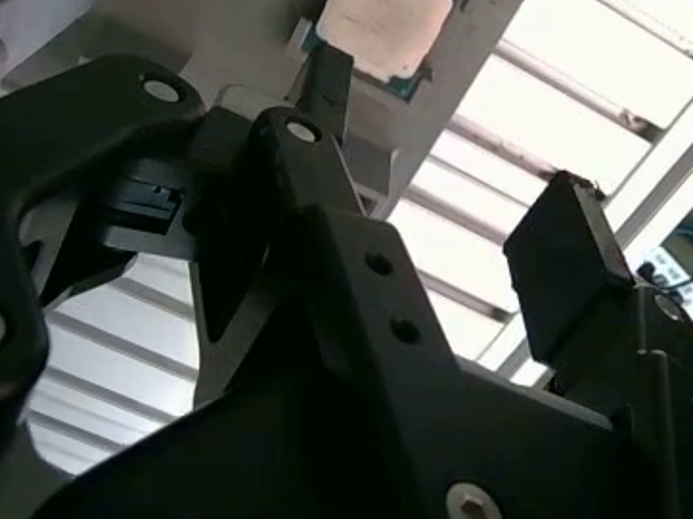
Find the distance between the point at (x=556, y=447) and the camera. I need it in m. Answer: 0.086 m
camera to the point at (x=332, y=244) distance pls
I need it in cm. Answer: 9.0 cm
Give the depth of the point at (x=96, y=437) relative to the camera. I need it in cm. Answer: 46.2 cm
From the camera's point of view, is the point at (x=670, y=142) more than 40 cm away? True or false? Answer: False
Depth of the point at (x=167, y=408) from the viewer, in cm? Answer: 44.4 cm
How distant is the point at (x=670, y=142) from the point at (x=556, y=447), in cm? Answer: 27.5 cm
